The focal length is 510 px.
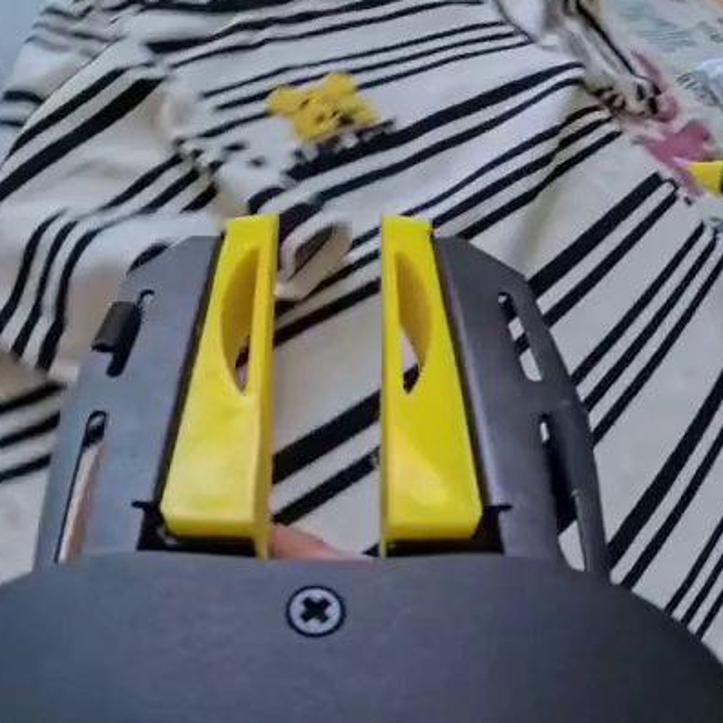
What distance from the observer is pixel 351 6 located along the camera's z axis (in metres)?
0.42

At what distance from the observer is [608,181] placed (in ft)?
1.42

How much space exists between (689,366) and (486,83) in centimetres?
31.7

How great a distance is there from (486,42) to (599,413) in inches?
15.23

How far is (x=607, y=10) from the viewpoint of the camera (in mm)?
605

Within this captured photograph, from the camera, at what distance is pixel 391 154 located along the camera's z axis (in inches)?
14.62

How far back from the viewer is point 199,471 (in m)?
0.07

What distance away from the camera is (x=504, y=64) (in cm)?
44.7

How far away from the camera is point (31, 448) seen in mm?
260

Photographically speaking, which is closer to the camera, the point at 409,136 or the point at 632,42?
the point at 409,136

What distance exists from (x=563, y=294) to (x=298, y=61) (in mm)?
295

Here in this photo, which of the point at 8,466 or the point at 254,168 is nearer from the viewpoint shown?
the point at 8,466

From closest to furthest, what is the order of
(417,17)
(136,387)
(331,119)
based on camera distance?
(136,387) < (331,119) < (417,17)

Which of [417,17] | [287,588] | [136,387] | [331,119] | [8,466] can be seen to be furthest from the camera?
[417,17]

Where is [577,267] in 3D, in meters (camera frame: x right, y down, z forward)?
(0.173, -0.067, 0.384)

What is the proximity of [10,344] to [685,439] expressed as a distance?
18.56 inches

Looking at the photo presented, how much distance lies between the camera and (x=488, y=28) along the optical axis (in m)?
0.47

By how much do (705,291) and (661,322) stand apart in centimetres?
8.1

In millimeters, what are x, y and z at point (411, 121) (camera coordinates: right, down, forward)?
(44, -196, 390)

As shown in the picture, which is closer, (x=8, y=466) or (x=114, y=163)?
(x=8, y=466)

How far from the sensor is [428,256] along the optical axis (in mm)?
105

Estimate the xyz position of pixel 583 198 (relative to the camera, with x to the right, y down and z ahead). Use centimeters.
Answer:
(19.9, -13.4, 41.4)

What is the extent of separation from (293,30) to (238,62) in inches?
2.90
